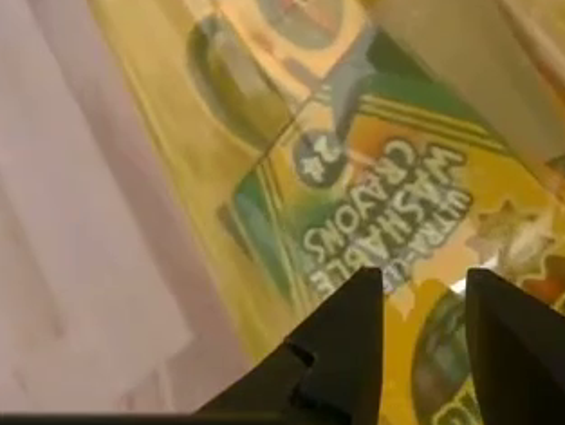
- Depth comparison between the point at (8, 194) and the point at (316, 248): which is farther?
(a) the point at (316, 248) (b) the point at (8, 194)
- (b) the point at (8, 194)
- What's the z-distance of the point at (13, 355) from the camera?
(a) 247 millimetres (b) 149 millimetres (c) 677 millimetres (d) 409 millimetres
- (a) 247 millimetres
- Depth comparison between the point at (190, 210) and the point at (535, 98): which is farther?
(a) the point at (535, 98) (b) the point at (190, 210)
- (b) the point at (190, 210)
